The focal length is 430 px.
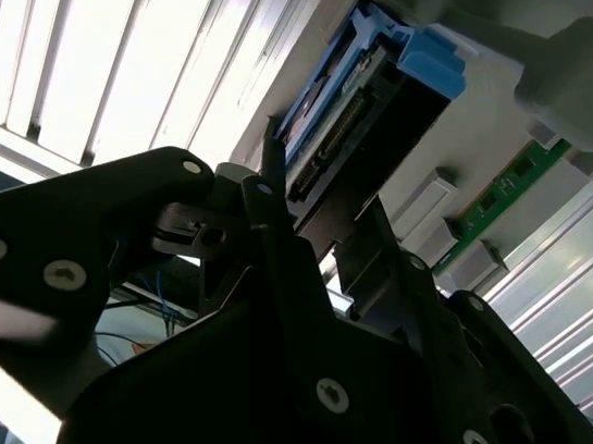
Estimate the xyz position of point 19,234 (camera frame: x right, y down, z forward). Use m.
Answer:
(-0.046, 0.002, 0.069)

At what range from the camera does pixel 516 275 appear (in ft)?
1.08

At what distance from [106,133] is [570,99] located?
26.7 cm

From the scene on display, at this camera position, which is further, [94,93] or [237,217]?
[94,93]

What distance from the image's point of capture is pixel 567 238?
0.31m

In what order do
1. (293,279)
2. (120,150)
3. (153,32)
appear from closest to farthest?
(293,279) < (153,32) < (120,150)

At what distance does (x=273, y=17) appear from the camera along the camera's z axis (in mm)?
245

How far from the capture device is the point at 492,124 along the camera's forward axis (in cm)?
26.3

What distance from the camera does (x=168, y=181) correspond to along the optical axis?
98mm

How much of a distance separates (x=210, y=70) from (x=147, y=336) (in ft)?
4.24

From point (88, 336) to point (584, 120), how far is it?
13.6cm

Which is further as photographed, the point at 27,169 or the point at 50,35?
the point at 27,169

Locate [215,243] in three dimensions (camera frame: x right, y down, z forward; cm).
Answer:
(-2.1, 0.5, 11.2)

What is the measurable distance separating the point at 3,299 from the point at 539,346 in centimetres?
40.5

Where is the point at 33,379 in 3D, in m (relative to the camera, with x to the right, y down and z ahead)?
(-0.039, 0.023, 0.062)

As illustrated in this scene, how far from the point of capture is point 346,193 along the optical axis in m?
0.13

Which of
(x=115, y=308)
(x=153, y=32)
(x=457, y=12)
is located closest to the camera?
(x=457, y=12)

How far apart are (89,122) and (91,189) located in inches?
9.07

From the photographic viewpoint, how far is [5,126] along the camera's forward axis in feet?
0.95

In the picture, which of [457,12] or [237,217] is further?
[457,12]

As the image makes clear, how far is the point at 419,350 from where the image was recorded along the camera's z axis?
87 millimetres

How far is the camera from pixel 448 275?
0.32 meters

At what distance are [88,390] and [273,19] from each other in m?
0.23
